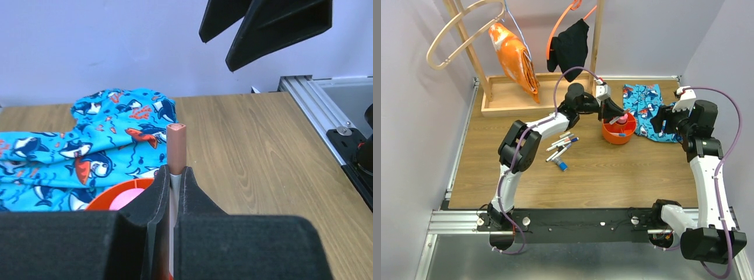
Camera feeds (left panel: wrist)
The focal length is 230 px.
Prompt: Find the distance between the spot at pixel (100, 131) and the camera. Give it in inches.
Response: 15.9 inches

Prompt: Based on this photo, what's the distance between the brownish-pink triangular cap at (177, 140) and the spot at pixel (208, 24)? Give it in inches.
Response: 6.0 inches

Prompt: Which is nearer to the camera, would you say: the brownish-pink triangular cap at (177, 140) or the spot at pixel (333, 231)?
Response: the brownish-pink triangular cap at (177, 140)

Prompt: I want to know how far the spot at pixel (280, 133) is from the camera. Give it in inches.
Response: 19.1 inches

